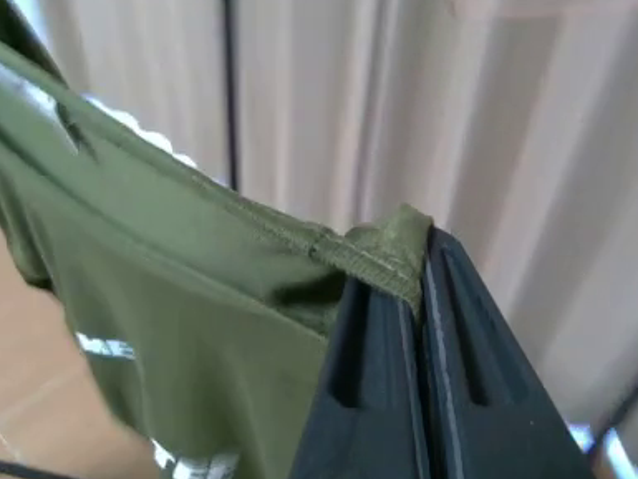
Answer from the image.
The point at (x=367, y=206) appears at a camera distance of 110.0 cm.
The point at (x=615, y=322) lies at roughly 88.7 cm from the camera.
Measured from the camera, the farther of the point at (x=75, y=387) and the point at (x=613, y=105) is the point at (x=75, y=387).
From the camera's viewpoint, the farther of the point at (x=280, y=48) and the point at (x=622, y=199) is the point at (x=280, y=48).
